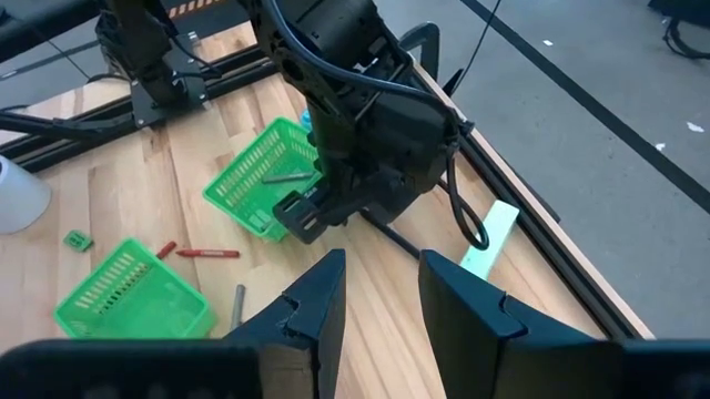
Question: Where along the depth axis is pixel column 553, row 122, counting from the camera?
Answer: It's 1542 mm away.

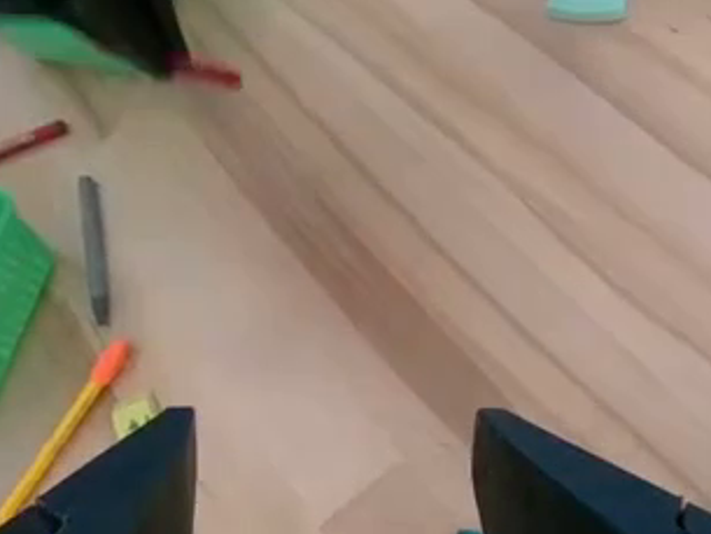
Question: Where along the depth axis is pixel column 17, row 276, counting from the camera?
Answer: It's 362 mm away.

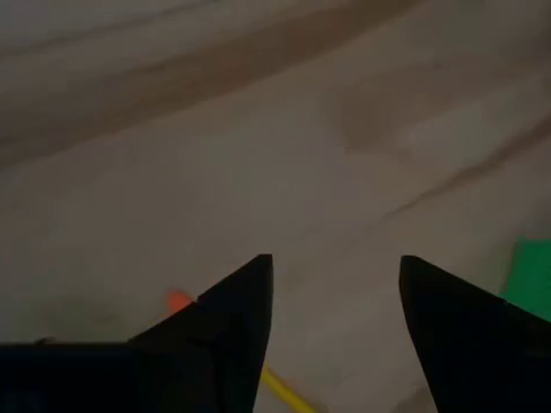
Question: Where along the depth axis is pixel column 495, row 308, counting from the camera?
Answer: It's 68 mm away.

